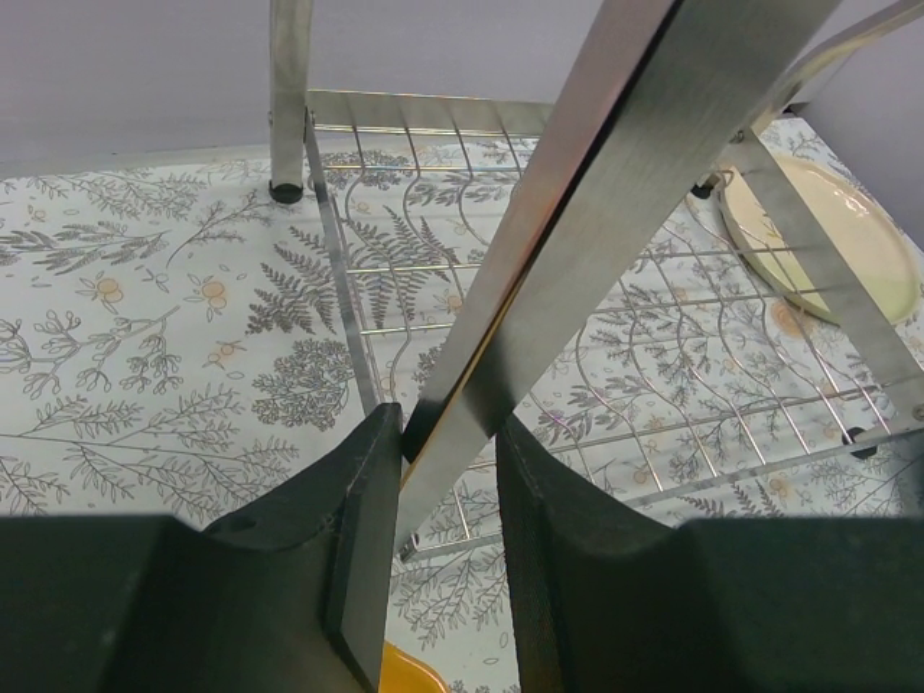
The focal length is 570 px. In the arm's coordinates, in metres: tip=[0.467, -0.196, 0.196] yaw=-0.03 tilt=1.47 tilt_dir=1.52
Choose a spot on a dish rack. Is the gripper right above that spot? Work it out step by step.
Dish rack: pixel (601, 184)
Where the gripper would land: (355, 568)
Offset right in the image ≈ -0.004 m
Offset up in the image ≈ -0.011 m, ignoring height (the point only appears above the landing spot because of the viewpoint)
Image right, in the arm's axes = (cos(yaw), sin(yaw)) = (cos(-0.03), sin(-0.03)) = (1.000, -0.030)
Image up, in the arm's axes = (-sin(yaw), cos(yaw)) = (0.030, 1.000)
Move = offset right × image right + offset up × image up = -0.004 × (1.000, -0.030) + (-0.011) × (0.030, 1.000) = (-0.004, -0.011) m
New position = tip + move = (0.467, -0.196) + (-0.004, -0.011) = (0.463, -0.207) m
Distance to move = √((-0.004)² + (-0.011)²) = 0.012 m
Lined up (within 0.02 m)? 0.012 < 0.02, so yes
